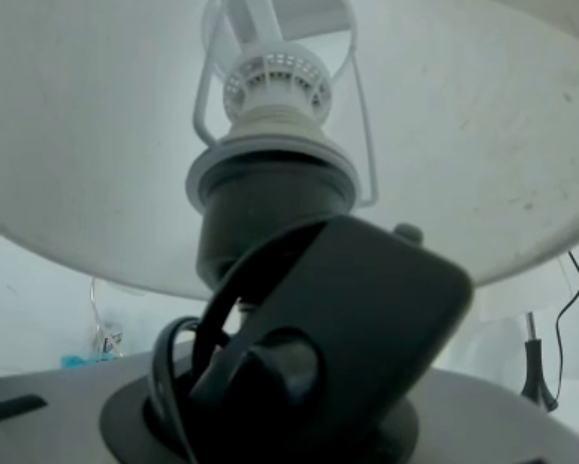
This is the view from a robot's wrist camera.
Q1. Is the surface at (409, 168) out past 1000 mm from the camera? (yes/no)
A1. No.

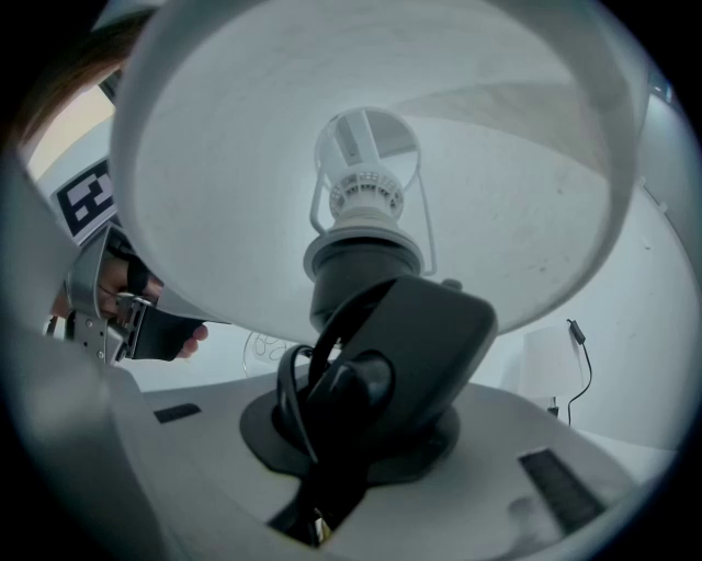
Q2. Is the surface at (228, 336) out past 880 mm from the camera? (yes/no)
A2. No.

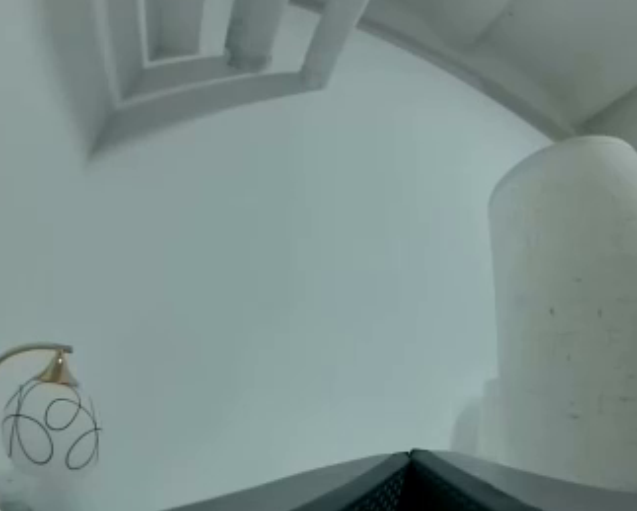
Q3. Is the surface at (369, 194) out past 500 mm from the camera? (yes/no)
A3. Yes.

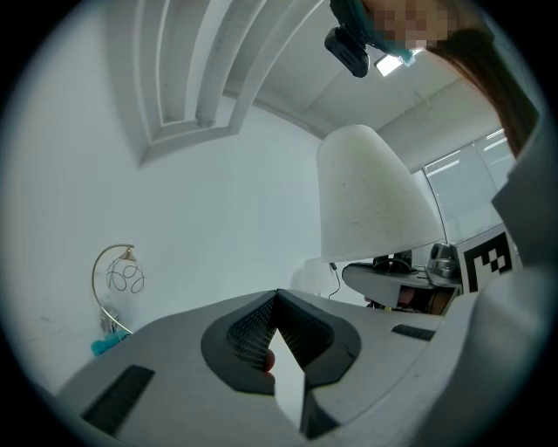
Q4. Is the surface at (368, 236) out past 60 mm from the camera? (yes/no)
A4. Yes.

